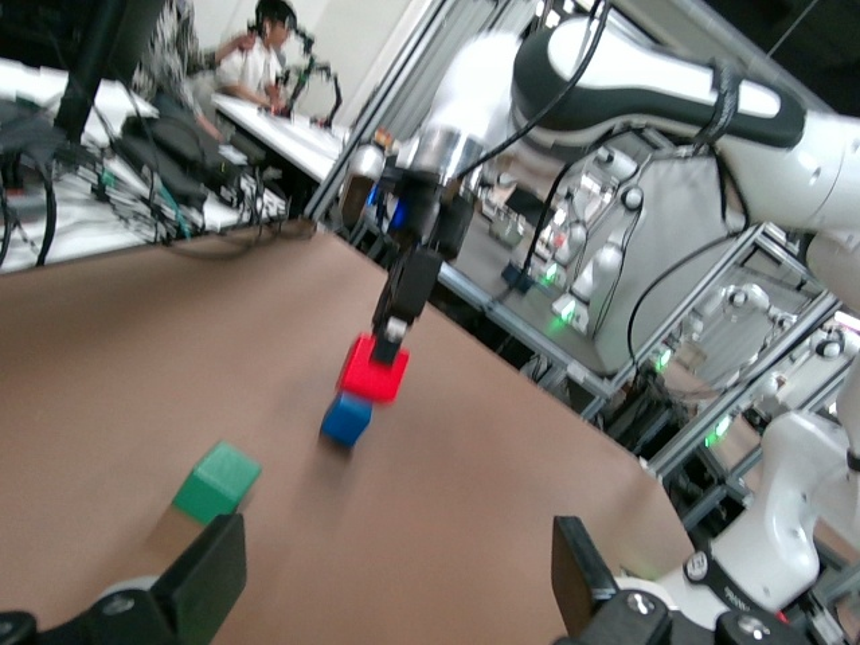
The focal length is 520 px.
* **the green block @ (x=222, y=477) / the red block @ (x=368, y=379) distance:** 8 in
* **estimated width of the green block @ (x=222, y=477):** 2 in
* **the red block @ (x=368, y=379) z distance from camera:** 25 in
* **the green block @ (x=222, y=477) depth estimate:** 19 in
